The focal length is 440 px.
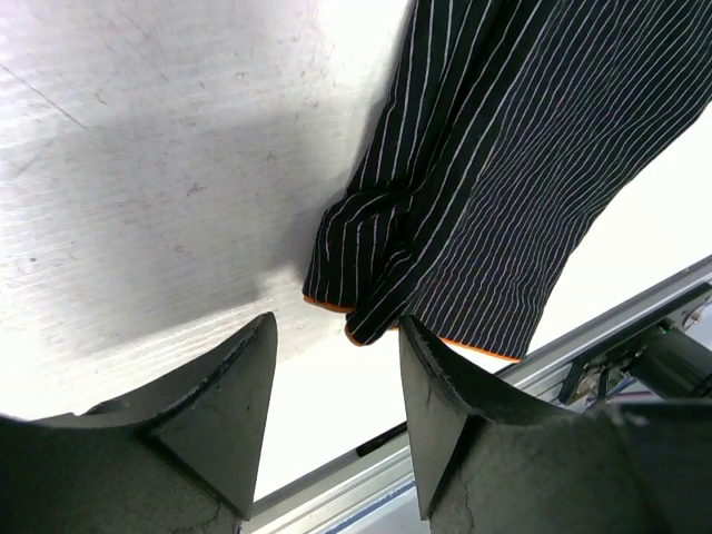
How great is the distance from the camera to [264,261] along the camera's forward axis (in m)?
0.153

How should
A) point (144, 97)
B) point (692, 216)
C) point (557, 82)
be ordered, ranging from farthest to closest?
point (692, 216)
point (557, 82)
point (144, 97)

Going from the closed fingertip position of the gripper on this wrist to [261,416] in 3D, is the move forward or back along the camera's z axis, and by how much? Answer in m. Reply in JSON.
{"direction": "back", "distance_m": 0.023}

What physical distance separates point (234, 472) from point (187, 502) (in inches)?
1.05

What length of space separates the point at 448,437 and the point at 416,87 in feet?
0.347

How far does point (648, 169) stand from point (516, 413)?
0.802 feet

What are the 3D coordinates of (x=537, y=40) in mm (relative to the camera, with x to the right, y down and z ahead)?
(55, -70, 130)

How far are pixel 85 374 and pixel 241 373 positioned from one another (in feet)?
0.241

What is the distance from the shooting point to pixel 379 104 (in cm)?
14.1

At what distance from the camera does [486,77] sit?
0.431ft

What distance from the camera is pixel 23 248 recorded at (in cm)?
11.3

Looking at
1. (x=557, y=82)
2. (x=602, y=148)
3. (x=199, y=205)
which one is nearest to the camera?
(x=199, y=205)

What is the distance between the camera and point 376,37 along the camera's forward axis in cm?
12.8

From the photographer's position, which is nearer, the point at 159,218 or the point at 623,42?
the point at 159,218

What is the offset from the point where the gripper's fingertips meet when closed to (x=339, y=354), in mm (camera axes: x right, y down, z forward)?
(-1, 21, 55)

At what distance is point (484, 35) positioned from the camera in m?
0.132

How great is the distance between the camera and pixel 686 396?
1.231 ft

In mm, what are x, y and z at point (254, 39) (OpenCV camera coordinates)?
(-26, -60, 112)

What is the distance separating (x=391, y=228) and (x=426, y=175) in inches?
0.85

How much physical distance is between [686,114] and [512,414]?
20.7 cm

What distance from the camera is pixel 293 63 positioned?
0.395 feet

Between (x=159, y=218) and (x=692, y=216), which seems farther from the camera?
(x=692, y=216)

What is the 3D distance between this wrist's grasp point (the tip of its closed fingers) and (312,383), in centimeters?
6.9

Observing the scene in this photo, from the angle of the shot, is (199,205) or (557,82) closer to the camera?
(199,205)

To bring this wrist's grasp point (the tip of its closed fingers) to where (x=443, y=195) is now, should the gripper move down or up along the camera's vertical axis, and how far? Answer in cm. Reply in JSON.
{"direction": "up", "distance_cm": 4.2}

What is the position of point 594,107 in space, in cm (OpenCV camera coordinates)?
(9.9, -6.7, 17.7)

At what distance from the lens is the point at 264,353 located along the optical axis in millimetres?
129
